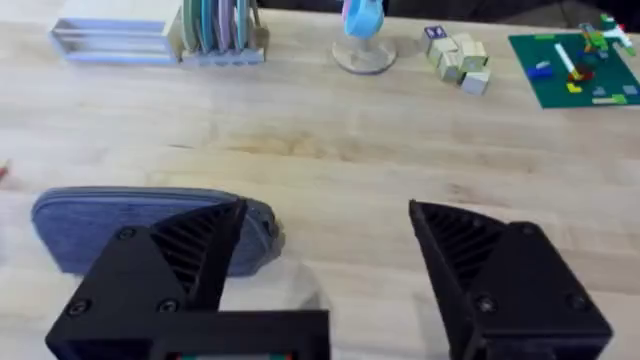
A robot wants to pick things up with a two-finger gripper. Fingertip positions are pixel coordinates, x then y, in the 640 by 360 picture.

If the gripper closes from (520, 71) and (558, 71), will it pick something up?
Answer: Yes

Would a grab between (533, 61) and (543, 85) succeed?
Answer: Yes

